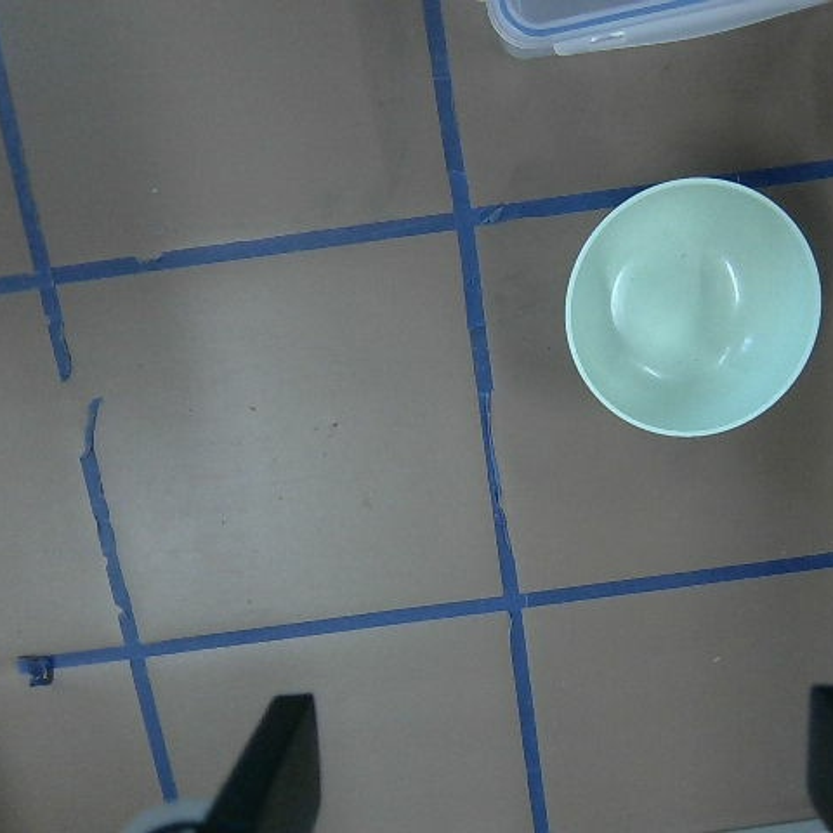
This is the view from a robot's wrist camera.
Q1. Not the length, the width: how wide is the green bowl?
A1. 13.4cm

